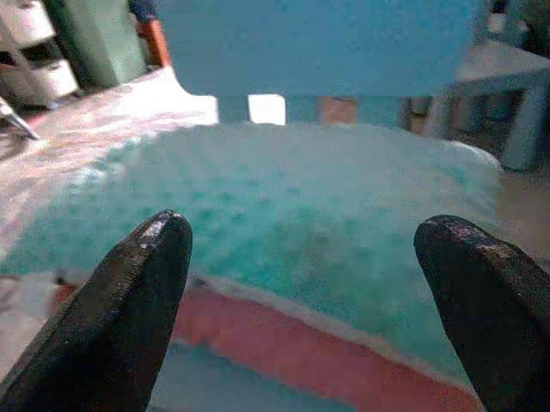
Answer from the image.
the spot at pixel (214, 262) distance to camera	22.6 cm.
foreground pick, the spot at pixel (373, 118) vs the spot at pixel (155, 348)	The spot at pixel (155, 348).
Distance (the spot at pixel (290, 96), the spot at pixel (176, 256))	37.3 cm.
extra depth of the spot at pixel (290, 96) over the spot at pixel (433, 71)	6.5 cm.
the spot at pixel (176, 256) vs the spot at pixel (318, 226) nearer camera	The spot at pixel (176, 256).
